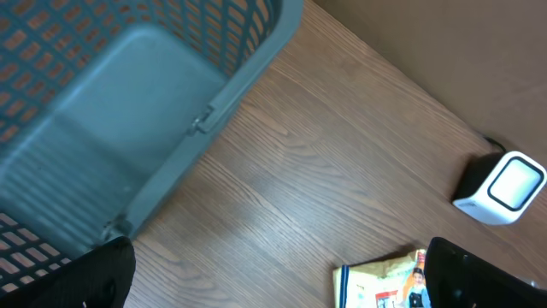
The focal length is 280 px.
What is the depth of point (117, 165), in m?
0.436
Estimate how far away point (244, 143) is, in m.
0.495
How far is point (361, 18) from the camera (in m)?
0.530
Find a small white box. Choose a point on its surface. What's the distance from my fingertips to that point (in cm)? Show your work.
Where the fingertips would meet: at (271, 253), depth ≈ 9.5 cm
Small white box: at (502, 182), depth ≈ 47.8 cm
Forward = object depth - fingertip depth = 47.8 - 9.5 = 38.3 cm
Right of the fingertips ≈ 39.6 cm
Down from the fingertips ≈ 1.5 cm
Distance = √(forward² + right² + down²) = √(38.3² + 39.6² + 1.5²) = 55.1 cm
